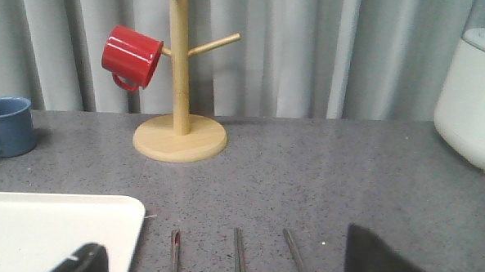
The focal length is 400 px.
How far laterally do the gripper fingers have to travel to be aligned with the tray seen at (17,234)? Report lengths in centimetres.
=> left 22.6
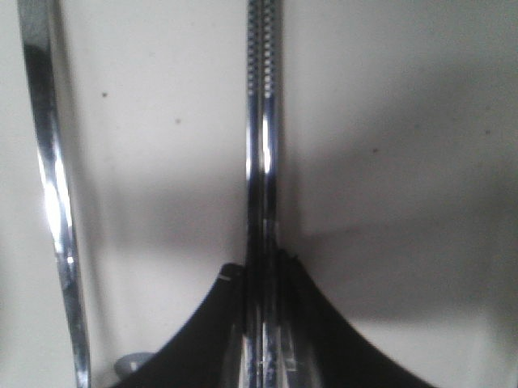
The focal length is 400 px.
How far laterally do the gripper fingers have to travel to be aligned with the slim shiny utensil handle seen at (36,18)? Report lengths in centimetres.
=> left 6.1
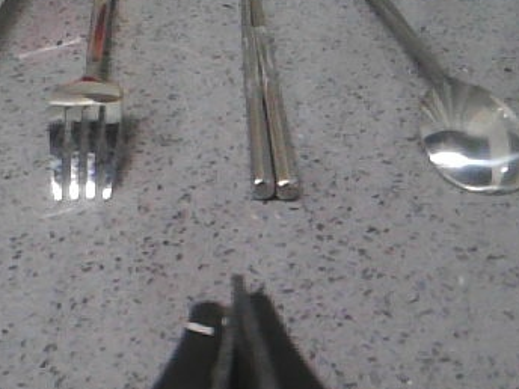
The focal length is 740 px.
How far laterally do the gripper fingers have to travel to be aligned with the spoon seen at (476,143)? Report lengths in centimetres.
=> right 8.2
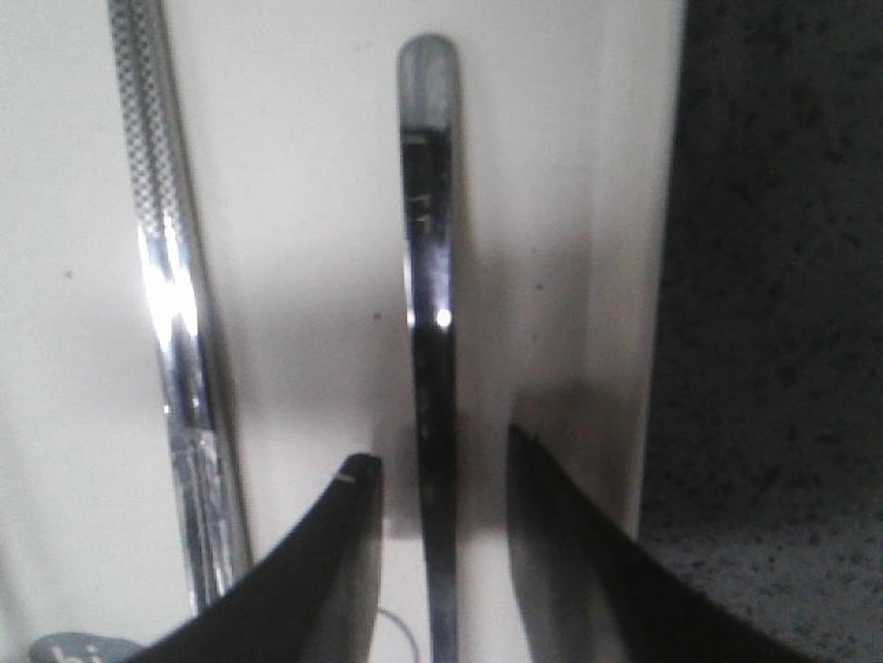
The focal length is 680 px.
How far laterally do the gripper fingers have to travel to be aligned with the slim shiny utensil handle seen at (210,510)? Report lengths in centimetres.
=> left 4.8
